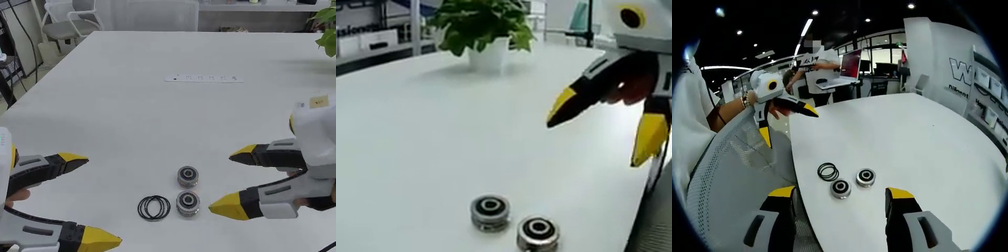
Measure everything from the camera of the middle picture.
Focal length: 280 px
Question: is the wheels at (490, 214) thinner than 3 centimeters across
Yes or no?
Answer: no

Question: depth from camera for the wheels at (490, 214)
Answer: Around 28.7 centimeters.

